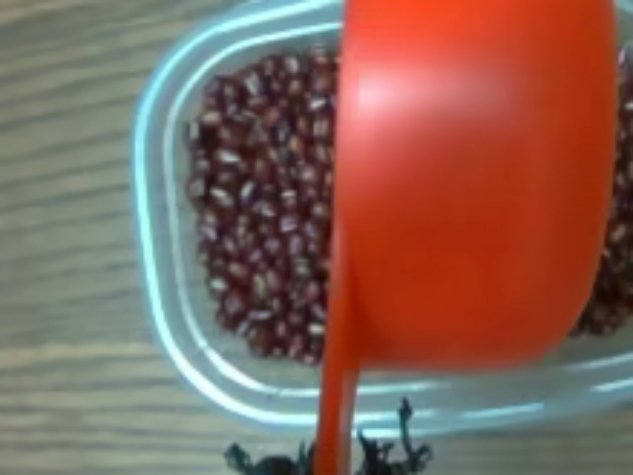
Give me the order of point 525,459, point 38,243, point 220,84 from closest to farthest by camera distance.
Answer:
point 220,84
point 525,459
point 38,243

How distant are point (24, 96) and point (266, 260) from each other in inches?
4.87

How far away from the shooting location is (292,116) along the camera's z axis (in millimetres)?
269

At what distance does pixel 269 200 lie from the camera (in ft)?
0.884

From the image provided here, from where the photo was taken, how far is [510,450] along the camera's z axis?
313 mm

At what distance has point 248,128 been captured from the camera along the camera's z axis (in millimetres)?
267

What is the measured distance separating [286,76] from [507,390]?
0.349 ft

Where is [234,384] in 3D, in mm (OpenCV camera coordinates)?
(-22, 39, 255)

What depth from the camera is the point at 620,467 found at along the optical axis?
0.307m

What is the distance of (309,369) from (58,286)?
0.112 m

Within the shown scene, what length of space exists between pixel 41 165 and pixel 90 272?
0.042 meters

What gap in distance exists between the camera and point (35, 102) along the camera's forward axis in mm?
334

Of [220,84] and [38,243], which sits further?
[38,243]

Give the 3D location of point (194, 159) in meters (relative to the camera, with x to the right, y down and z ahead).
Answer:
(-0.034, -0.022, 0.265)

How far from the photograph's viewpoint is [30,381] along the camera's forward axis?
340 mm

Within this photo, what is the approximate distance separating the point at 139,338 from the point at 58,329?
0.030m

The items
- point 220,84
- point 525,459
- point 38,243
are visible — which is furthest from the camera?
point 38,243

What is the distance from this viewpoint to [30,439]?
1.118 feet

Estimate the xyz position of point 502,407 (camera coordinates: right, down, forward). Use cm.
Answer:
(4.8, 4.3, 24.2)

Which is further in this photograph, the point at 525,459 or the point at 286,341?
the point at 525,459

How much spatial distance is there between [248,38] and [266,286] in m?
0.071

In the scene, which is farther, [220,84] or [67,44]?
[67,44]

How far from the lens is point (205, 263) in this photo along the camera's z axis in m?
0.266
